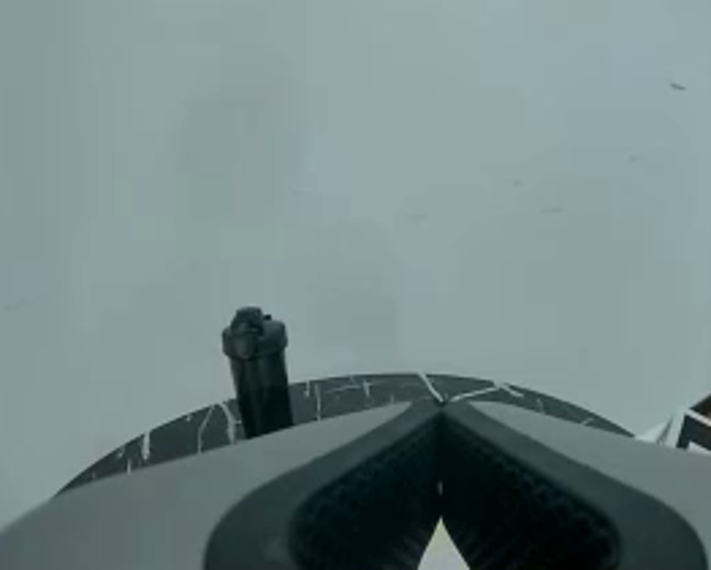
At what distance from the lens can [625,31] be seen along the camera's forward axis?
3.104 feet

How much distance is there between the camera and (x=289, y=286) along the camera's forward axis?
2.925ft

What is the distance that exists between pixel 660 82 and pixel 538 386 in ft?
3.601

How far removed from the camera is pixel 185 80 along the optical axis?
754mm

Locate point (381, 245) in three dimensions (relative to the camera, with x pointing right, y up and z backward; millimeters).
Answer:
(56, 87, -918)

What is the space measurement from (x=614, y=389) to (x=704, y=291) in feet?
1.917

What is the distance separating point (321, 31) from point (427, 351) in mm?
784

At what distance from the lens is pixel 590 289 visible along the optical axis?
109.1 centimetres

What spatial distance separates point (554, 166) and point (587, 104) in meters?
0.231

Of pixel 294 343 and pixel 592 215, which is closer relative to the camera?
pixel 294 343

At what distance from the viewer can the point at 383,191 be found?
89.4 centimetres

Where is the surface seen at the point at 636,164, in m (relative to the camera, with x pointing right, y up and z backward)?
(0.876, 0.362, -1.050)

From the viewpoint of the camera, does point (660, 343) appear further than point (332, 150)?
Yes

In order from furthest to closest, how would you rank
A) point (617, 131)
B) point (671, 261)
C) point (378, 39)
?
1. point (671, 261)
2. point (617, 131)
3. point (378, 39)

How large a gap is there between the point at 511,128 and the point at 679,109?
0.771 m

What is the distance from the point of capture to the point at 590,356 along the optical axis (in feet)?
3.754

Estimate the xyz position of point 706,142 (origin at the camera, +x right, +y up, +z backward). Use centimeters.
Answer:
(131.4, 50.3, -112.0)

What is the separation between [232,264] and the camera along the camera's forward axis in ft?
2.806

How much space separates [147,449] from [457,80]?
3.165 ft

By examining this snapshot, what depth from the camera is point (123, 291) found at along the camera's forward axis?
32.16 inches

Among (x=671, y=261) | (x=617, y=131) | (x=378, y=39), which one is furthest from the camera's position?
(x=671, y=261)

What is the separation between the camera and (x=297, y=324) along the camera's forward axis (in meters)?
0.911

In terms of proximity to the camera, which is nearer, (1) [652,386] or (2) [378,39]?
(2) [378,39]
